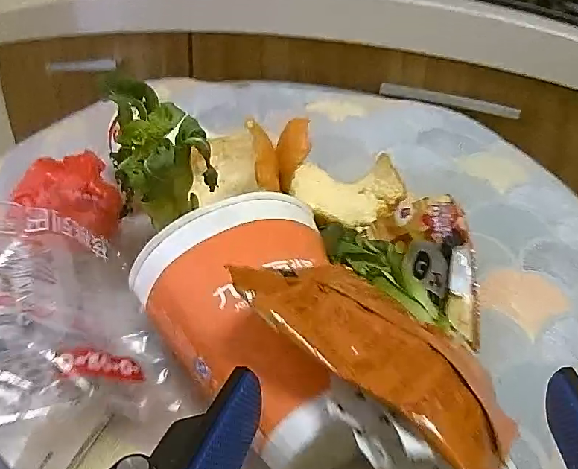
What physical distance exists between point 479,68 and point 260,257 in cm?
32.9

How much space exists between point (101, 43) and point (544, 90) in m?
0.530

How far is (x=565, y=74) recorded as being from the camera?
0.361 m

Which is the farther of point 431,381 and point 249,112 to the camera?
point 249,112

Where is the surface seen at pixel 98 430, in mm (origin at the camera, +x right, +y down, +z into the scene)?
(-94, 87, 189)

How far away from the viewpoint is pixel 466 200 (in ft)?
0.992

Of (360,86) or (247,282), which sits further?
(360,86)

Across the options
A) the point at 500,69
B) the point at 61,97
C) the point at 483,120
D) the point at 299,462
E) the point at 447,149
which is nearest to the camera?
the point at 299,462

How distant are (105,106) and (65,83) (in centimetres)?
22.4

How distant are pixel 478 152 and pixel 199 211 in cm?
24.6

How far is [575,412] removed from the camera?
81 mm

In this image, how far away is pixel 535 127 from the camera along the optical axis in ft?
1.356

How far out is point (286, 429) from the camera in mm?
140

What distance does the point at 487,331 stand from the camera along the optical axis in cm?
21.7

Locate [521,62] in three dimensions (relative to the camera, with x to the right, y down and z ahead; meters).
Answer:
(0.210, -0.170, 0.373)

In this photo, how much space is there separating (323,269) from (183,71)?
1.414 ft

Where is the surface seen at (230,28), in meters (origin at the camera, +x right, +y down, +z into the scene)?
(-0.073, -0.219, 0.459)

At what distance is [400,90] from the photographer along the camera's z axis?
1.446 feet

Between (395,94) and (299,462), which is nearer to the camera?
(299,462)

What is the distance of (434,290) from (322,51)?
320mm

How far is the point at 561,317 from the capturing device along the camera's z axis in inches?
8.64

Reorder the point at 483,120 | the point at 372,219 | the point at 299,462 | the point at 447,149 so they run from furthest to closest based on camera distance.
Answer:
the point at 483,120 > the point at 447,149 > the point at 372,219 > the point at 299,462

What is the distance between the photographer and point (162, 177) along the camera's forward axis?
0.664 feet
